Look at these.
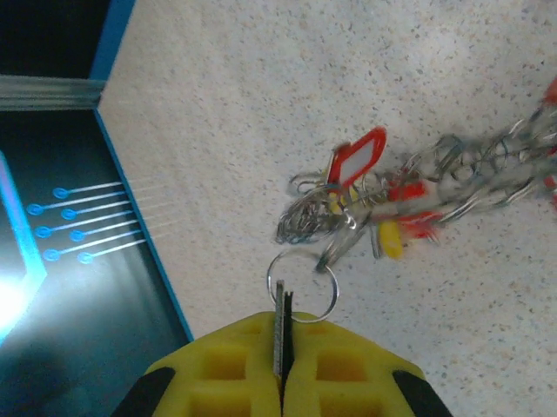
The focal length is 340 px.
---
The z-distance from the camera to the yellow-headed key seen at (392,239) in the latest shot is 9.7 inches.
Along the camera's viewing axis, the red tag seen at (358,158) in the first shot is 9.9 inches out.
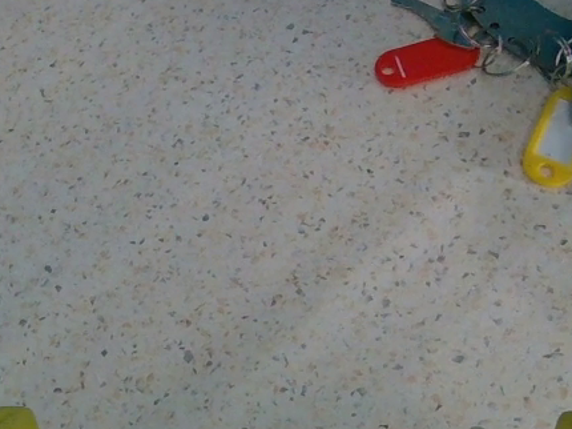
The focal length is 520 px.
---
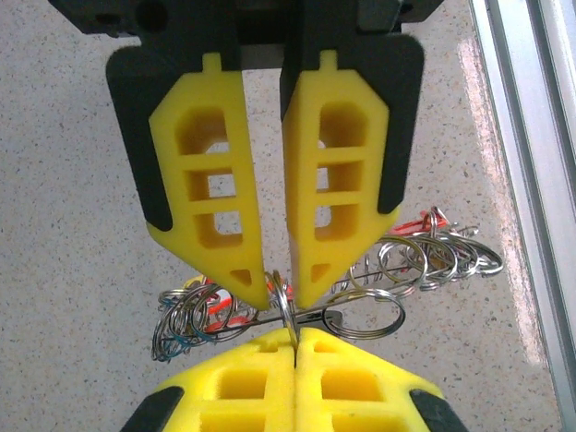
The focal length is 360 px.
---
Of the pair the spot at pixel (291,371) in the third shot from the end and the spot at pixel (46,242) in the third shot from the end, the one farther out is the spot at pixel (46,242) in the third shot from the end.
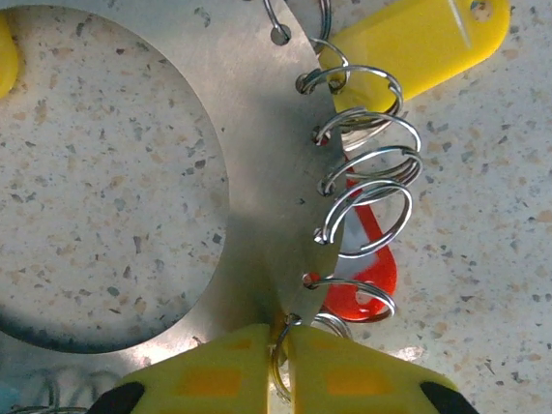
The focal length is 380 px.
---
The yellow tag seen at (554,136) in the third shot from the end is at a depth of 8.7 inches.
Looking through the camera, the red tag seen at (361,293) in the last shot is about 3.9 inches away.
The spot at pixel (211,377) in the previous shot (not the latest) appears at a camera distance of 2.6 inches.
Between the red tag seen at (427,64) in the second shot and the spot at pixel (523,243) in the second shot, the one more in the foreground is the spot at pixel (523,243) in the second shot.
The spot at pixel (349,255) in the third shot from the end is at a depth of 8.7 inches.
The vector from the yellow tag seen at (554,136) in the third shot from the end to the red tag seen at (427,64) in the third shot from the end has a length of 2.6 inches.
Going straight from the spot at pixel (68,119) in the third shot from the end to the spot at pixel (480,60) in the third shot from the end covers 8.2 inches.
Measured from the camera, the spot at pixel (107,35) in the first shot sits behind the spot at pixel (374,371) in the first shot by 17.3 inches.
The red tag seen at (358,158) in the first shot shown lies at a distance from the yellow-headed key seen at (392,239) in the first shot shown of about 2.5 inches.
